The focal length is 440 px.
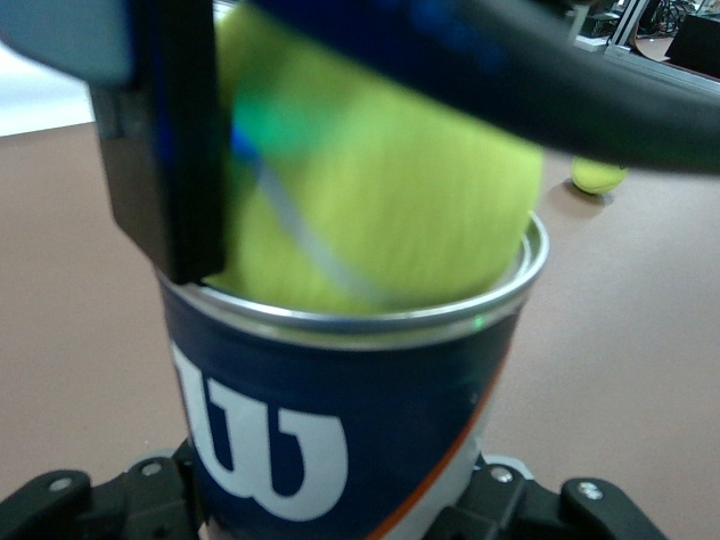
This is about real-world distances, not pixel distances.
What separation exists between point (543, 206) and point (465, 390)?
506mm

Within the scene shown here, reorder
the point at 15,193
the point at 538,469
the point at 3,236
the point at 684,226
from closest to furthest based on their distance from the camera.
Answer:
the point at 538,469, the point at 3,236, the point at 15,193, the point at 684,226

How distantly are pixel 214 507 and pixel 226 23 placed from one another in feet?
0.33

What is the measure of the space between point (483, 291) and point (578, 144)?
28 mm

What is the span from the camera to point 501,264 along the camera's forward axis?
76mm

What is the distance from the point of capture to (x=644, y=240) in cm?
50.3

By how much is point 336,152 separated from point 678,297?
0.49 metres

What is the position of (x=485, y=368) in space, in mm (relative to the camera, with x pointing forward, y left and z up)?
(78, -22, -18)

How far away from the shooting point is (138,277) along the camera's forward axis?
34.8cm

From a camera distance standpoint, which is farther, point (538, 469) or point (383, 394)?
point (538, 469)

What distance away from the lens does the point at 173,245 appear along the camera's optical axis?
0.07 meters

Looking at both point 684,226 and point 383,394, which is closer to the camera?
point 383,394

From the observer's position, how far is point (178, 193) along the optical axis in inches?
2.42

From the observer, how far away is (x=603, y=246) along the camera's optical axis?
1.576 feet

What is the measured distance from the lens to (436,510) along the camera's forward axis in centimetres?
9.1

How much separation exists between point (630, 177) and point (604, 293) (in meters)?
0.31

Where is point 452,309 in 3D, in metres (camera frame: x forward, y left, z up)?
(0.068, -0.014, -0.006)

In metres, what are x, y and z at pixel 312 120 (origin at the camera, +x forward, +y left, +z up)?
(0.061, 0.007, 0.021)

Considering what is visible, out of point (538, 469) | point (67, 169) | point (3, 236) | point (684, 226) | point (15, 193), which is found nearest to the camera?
point (538, 469)

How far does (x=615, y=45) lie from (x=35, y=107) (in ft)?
5.27

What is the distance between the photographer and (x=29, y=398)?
26.2cm

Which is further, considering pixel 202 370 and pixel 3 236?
pixel 3 236

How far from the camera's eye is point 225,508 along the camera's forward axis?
0.317ft
